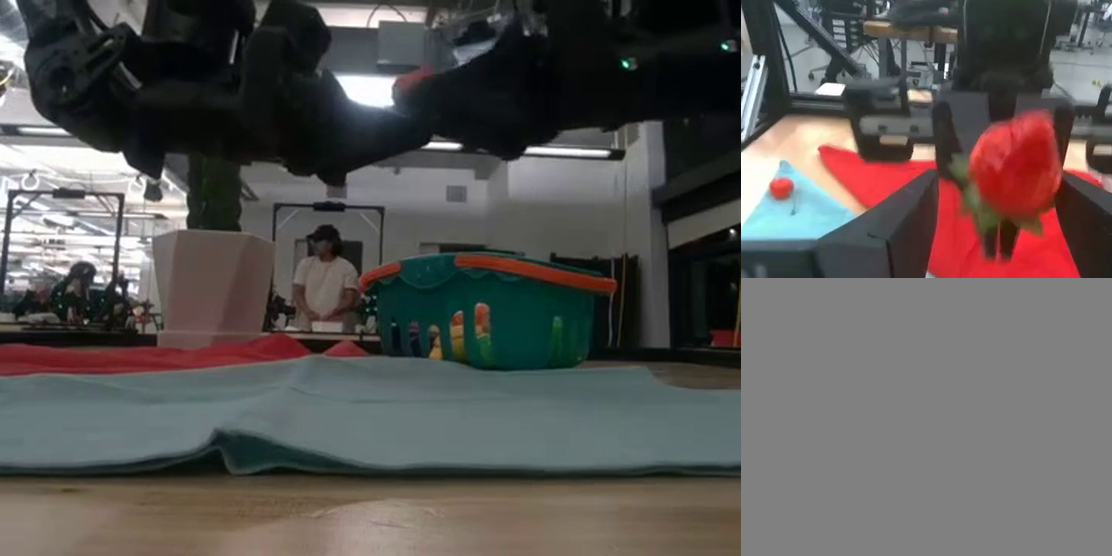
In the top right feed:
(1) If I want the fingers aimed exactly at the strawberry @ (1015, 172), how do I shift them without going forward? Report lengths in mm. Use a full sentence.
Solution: In the plane normal to the approach direction, the tool must move to align with the strawberry @ (1015, 172) by 6 mm to the right and 14 mm up.
